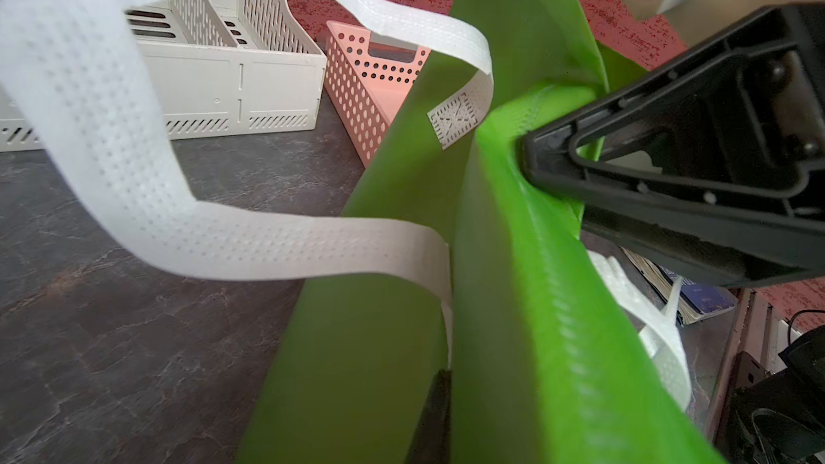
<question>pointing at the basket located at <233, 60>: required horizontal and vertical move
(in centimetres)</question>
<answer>To point right at the basket located at <233, 60>, I need to shift 20.4 cm to the left and 4.4 cm up.</answer>
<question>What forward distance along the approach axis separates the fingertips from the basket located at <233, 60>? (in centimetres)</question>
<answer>Along where the gripper points, the separation between its tips and the basket located at <233, 60> is 26.8 cm.</answer>
